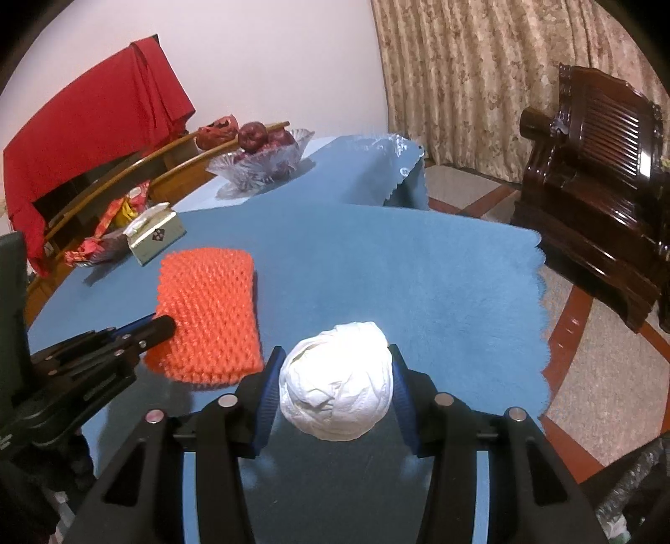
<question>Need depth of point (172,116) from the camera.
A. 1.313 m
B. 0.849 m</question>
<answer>B</answer>
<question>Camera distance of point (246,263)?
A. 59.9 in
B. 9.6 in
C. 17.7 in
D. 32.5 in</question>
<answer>B</answer>
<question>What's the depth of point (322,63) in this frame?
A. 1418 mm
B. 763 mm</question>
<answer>A</answer>
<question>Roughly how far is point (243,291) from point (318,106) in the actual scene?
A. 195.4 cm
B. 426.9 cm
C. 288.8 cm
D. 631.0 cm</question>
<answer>A</answer>
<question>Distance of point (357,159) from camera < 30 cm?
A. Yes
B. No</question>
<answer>B</answer>
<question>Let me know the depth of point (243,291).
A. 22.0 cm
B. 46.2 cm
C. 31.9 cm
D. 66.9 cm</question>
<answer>A</answer>
